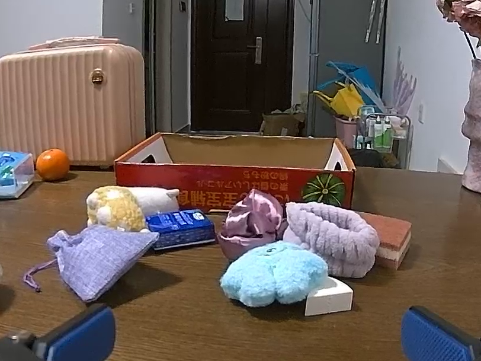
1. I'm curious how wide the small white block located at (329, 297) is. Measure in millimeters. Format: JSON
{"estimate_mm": 43}
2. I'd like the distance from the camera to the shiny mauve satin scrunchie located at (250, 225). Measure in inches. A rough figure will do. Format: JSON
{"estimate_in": 17}
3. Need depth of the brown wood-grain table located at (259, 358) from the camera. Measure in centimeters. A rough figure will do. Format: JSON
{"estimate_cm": 32}
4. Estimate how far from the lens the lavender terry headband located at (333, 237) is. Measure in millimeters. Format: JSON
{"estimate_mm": 424}
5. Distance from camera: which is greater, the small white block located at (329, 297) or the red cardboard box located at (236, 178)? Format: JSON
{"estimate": "red cardboard box"}
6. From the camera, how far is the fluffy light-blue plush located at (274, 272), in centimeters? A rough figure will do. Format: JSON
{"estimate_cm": 38}
